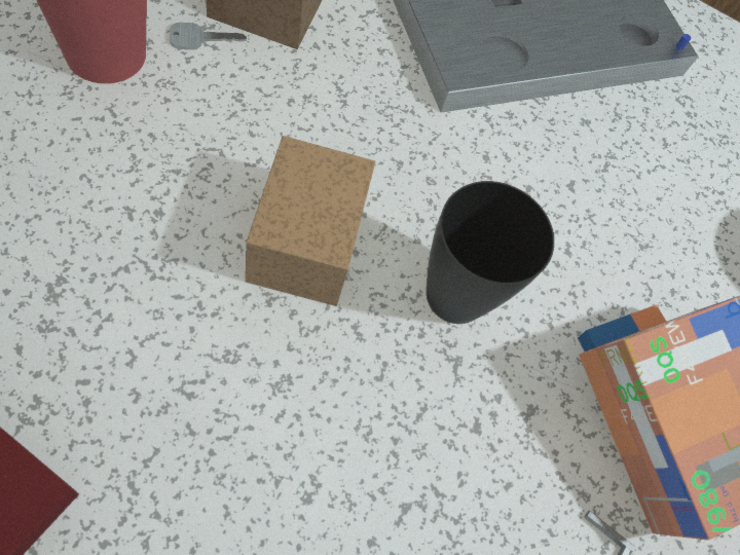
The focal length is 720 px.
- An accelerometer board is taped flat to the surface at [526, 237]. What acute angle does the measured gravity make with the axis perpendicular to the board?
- approx. 84 degrees
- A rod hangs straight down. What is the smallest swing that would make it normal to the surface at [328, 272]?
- approx. 90 degrees
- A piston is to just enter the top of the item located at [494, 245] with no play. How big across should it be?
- approx. 6 cm
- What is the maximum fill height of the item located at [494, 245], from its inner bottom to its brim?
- approx. 8 cm
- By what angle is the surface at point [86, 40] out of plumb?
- approx. 7 degrees
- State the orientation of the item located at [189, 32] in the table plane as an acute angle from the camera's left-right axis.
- approx. 6 degrees
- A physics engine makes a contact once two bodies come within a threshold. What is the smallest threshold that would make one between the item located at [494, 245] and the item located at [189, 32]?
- approx. 21 cm
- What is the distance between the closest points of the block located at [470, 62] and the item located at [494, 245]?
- approx. 12 cm
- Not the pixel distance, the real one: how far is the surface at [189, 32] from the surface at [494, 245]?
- approx. 26 cm
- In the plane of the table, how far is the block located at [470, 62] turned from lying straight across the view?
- approx. 18 degrees
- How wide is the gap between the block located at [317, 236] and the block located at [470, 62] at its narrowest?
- approx. 10 cm
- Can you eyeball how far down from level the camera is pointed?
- approx. 62 degrees
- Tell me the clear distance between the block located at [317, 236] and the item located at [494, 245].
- approx. 4 cm
